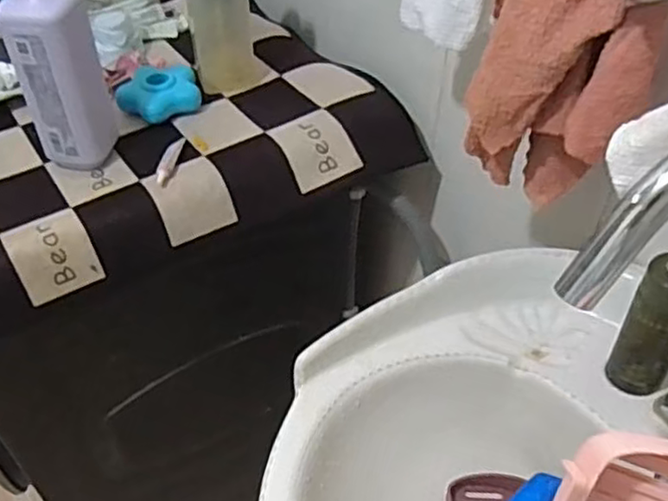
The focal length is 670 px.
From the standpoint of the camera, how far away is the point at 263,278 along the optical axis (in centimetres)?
89.3

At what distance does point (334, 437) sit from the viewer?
629 millimetres

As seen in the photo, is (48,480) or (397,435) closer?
(397,435)

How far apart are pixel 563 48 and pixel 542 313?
0.279m

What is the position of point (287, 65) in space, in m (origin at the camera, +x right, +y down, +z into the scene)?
(-0.065, -0.235, 0.903)

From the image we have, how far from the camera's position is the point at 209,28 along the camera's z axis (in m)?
0.843

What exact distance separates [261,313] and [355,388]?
0.993 ft

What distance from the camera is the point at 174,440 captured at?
96.6 cm

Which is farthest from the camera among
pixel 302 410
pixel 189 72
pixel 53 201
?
pixel 189 72

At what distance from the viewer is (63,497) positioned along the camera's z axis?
905mm

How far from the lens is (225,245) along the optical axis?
0.833 meters

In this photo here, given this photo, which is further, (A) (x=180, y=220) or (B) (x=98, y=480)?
(B) (x=98, y=480)

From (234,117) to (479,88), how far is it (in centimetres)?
33.5

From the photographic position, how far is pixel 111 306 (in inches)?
30.06

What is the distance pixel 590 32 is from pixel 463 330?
29.4cm

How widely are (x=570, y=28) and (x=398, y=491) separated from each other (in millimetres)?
417

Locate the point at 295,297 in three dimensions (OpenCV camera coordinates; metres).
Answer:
(-0.056, 0.068, 0.933)

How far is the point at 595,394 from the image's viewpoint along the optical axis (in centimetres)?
61.9

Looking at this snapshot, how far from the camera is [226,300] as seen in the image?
0.879 metres

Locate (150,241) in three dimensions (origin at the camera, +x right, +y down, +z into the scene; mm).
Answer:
(-210, -9, 754)

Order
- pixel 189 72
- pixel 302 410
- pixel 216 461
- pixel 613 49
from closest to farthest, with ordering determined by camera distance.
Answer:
pixel 613 49 < pixel 302 410 < pixel 189 72 < pixel 216 461

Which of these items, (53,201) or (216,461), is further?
(216,461)

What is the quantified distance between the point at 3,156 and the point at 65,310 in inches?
8.07
